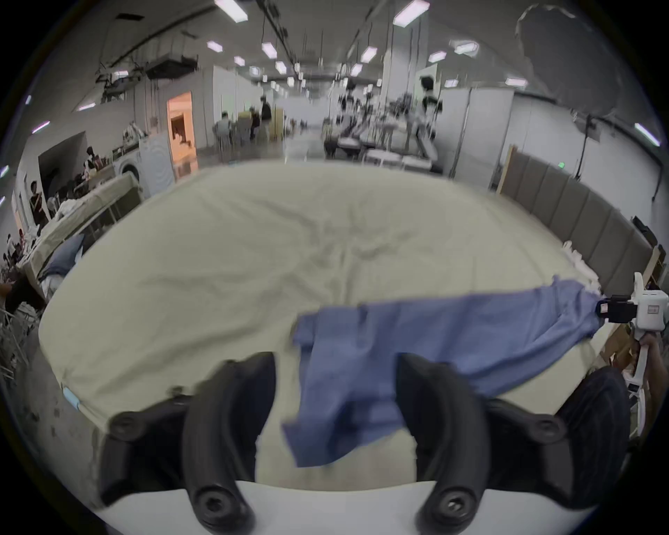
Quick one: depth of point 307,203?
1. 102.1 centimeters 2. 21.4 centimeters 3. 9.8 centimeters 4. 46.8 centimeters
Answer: 4
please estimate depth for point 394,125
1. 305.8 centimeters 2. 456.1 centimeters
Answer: 1
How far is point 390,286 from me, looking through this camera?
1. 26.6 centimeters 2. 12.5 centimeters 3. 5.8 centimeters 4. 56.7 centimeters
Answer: 1
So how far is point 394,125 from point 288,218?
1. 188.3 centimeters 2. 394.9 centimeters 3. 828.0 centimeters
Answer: 2
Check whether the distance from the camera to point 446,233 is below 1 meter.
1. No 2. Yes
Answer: 2
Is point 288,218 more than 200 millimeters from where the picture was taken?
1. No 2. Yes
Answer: 2
